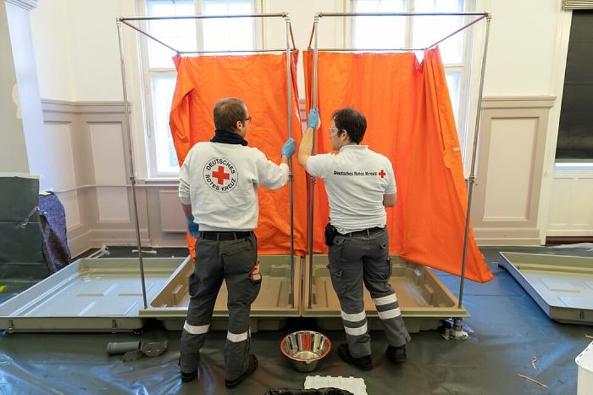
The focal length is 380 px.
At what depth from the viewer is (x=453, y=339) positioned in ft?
6.93

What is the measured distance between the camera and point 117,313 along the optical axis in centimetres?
234

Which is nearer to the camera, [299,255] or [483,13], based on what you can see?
[483,13]

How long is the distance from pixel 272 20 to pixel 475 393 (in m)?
3.07

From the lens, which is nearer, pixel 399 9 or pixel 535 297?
pixel 535 297

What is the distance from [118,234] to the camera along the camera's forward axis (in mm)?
3711

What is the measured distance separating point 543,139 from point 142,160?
3.71 meters

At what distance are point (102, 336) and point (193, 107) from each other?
1.55 meters

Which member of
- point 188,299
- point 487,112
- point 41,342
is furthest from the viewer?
point 487,112

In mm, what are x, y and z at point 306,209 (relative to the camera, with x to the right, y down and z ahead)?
(71, 89, 2793)

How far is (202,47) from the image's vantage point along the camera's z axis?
351 cm

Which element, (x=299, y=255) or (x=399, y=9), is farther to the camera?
(x=399, y=9)

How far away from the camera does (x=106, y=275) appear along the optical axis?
9.59 feet

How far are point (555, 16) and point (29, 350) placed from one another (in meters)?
4.54

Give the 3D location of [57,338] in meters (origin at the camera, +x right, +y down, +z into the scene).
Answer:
(-1.36, 0.80, 2.15)

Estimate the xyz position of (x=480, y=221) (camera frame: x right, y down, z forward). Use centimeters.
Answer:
(175, 23, 361)

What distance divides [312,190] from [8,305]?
6.46 ft

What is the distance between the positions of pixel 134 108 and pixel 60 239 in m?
1.32

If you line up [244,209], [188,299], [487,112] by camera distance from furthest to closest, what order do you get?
[487,112], [188,299], [244,209]

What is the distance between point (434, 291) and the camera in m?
2.44

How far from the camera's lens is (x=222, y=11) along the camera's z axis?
3.45 m

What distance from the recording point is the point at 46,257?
287 centimetres

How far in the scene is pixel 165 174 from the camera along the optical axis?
3.68 m
